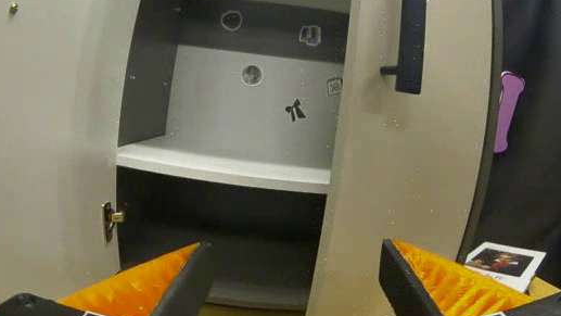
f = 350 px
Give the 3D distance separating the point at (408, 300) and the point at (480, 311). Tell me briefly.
About 1.2 in apart.
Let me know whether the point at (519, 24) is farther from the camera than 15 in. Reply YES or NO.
YES
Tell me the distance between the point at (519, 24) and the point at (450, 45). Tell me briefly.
It's about 29.7 in.
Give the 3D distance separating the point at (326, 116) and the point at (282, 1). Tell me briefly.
Just about 10.5 in.
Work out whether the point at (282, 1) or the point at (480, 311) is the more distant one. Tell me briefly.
The point at (282, 1) is further away.
